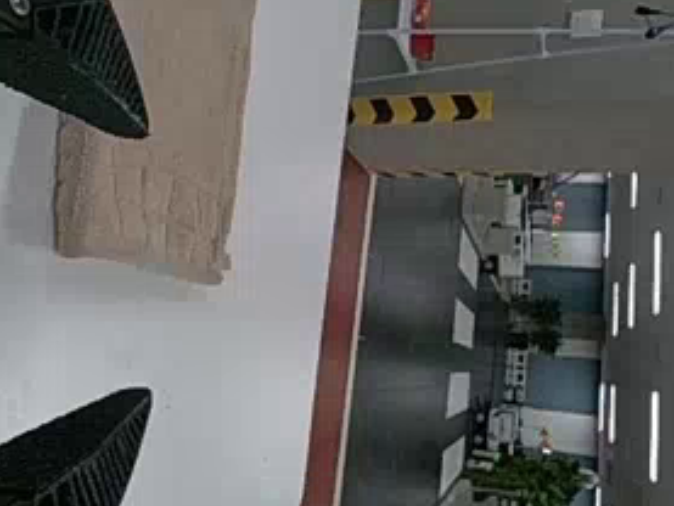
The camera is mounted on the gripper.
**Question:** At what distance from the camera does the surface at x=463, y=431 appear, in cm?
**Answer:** Around 775.2 centimeters

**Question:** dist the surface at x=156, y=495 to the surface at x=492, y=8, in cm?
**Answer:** Around 246.7 centimeters

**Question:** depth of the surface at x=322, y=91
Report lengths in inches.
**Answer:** Around 24.0 inches

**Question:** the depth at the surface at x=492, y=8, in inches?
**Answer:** Around 91.7 inches

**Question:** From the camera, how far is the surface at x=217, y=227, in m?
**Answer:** Around 0.414 meters

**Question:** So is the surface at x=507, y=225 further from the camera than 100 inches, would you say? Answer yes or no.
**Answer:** Yes

